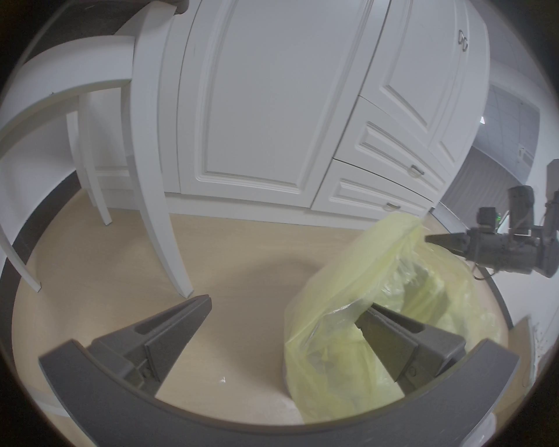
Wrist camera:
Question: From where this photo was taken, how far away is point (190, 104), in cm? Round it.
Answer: 24 cm

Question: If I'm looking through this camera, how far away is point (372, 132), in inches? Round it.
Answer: 14 in

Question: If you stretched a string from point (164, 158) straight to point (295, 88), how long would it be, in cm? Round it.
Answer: 35 cm

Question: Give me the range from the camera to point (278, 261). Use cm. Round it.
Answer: 41 cm

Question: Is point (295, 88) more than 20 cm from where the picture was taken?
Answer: yes

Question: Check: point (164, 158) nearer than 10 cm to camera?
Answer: no

